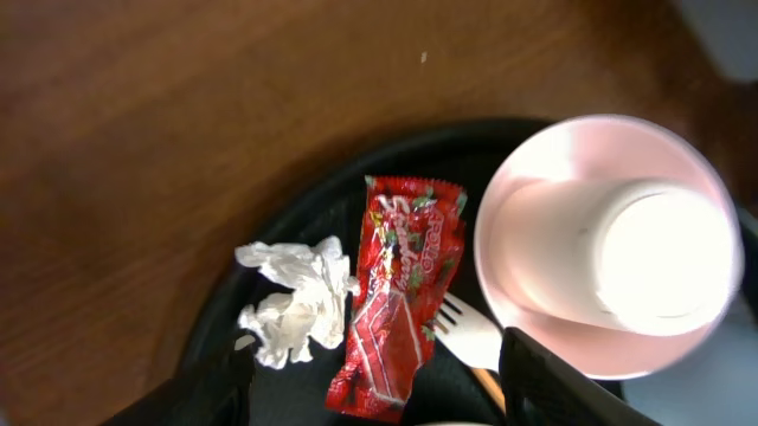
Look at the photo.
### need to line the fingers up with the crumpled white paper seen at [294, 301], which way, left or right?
left

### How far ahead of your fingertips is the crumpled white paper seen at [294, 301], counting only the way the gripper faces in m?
0.094

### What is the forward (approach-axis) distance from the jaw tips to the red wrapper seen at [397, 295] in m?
0.105

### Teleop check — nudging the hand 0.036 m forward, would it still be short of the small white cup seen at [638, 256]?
Yes

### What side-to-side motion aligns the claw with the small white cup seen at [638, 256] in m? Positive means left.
-0.101

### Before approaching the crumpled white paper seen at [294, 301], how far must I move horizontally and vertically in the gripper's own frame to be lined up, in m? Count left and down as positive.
[0.045, 0.060]

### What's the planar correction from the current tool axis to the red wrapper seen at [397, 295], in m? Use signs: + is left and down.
[-0.010, 0.065]

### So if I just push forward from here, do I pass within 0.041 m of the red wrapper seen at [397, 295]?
No

